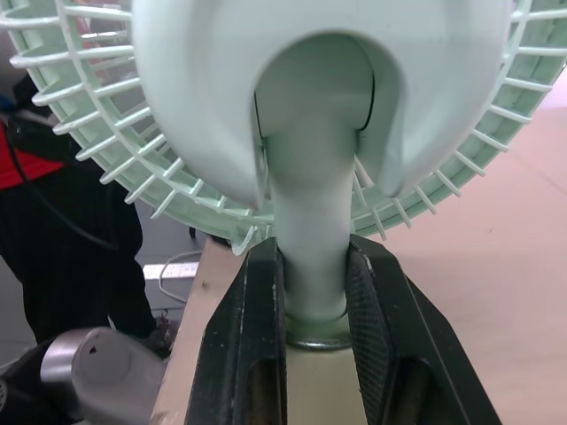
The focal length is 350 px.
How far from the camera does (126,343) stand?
15.16 inches

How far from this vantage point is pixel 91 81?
8.1 centimetres

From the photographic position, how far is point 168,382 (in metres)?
0.22

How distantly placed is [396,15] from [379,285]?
0.152 ft

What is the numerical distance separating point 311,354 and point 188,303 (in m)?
0.20

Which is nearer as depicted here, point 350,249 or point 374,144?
point 374,144

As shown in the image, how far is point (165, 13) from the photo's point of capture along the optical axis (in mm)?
51

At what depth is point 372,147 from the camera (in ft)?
0.21

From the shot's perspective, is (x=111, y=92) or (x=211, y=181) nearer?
(x=211, y=181)

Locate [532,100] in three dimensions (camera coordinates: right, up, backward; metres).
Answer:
(0.064, 0.030, -0.087)

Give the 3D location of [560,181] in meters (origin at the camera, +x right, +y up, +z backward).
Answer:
(0.321, 0.040, -0.393)

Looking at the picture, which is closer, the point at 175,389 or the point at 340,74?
the point at 340,74

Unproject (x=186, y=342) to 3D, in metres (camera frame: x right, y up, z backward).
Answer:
(-0.068, -0.089, -0.245)

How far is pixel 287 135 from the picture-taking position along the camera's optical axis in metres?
0.06

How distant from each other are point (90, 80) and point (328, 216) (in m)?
0.06

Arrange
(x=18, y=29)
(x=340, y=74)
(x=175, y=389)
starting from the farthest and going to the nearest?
(x=175, y=389) → (x=18, y=29) → (x=340, y=74)

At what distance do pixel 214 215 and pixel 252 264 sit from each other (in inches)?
1.34

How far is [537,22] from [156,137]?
0.10 metres

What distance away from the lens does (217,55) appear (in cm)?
5.3

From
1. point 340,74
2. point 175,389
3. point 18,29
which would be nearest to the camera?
point 340,74

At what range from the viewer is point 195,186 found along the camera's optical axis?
0.324 ft

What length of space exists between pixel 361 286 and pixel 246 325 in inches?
1.06

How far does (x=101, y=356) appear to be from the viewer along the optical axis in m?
0.35
